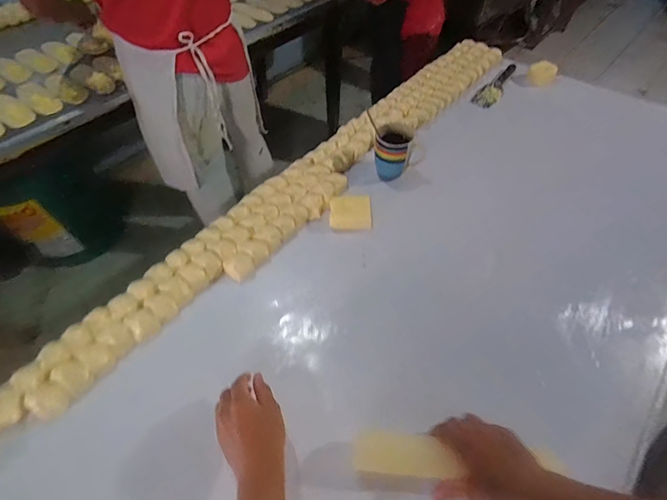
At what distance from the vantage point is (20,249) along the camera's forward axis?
147.9 centimetres

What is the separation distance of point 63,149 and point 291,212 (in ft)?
4.602

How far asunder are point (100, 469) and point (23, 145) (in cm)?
90.5

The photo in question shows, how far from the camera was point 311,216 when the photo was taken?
760 millimetres

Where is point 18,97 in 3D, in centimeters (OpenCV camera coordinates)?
(-93.0, -44.9, 102.8)

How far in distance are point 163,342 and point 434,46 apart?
1.444 m

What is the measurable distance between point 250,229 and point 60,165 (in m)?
1.353

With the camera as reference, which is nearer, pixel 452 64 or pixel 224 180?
pixel 452 64

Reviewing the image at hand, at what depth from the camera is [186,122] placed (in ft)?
3.495

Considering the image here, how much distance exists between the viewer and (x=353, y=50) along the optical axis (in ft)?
6.355

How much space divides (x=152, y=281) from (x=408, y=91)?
0.827 metres

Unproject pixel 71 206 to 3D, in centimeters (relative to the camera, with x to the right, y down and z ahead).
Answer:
(-119.5, -19.8, 159.9)

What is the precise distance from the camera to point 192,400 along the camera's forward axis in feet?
1.980

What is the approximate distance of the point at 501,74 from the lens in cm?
106.5

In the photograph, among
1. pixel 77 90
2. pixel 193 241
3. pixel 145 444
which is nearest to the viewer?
pixel 145 444

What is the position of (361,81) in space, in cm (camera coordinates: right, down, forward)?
(16.1, -97.6, 204.1)

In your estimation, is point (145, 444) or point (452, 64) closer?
point (145, 444)

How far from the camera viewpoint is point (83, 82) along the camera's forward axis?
106.4cm

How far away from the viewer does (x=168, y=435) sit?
22.74 inches

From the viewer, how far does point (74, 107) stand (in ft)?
3.250

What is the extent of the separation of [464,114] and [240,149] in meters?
0.821

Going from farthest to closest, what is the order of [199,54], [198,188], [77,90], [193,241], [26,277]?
1. [26,277]
2. [198,188]
3. [77,90]
4. [199,54]
5. [193,241]

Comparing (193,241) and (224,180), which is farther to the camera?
(224,180)
